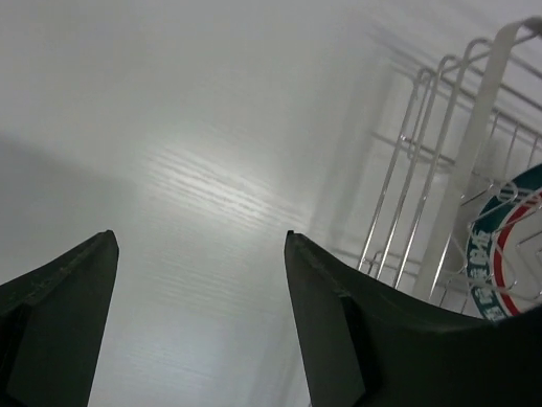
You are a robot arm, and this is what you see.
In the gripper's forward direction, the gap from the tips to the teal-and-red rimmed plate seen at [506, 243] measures 12.8 cm.
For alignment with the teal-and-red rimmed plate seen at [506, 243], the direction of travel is right.
